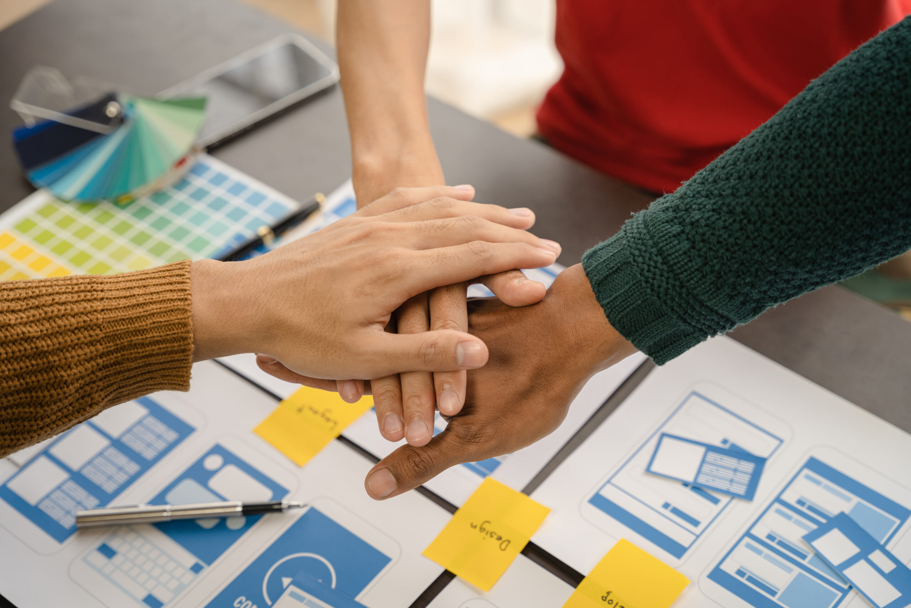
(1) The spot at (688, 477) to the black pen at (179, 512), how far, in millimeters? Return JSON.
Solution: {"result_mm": 317}
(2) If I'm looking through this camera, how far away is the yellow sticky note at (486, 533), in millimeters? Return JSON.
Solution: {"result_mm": 601}
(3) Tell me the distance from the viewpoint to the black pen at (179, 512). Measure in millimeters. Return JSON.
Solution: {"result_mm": 608}
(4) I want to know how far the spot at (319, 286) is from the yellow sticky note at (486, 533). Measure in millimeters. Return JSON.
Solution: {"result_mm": 184}
